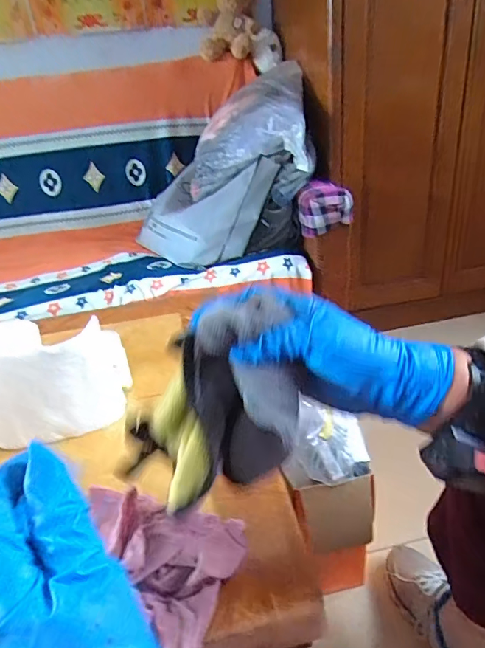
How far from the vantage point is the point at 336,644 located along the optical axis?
733 mm

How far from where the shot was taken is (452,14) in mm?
1048

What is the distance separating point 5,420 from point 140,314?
354 mm

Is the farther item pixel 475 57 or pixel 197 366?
pixel 475 57

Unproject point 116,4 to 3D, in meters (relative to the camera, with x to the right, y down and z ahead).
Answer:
(-0.412, -1.038, 1.475)

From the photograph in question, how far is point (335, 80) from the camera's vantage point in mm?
1125

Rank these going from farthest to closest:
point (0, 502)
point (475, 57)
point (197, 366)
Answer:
point (475, 57), point (197, 366), point (0, 502)

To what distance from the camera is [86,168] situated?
1.478 metres

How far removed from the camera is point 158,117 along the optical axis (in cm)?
152.6

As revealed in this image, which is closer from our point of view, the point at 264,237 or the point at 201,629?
the point at 201,629

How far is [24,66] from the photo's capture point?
157.0 centimetres

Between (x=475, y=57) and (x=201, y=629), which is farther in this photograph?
(x=475, y=57)

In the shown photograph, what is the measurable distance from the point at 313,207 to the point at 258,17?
82.4 cm

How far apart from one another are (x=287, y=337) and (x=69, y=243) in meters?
1.330

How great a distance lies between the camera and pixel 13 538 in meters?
0.196

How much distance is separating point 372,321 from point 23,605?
4.867ft

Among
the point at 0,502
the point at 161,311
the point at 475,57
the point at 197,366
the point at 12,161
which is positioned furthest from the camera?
the point at 12,161

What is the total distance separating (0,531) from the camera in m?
0.196

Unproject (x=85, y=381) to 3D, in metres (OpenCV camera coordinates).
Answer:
(-0.178, 0.065, 0.515)

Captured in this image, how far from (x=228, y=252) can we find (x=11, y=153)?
2.559 ft

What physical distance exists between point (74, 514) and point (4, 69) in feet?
5.950

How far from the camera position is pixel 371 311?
1512 mm

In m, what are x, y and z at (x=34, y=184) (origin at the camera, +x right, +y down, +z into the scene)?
(-0.677, -0.454, 1.474)
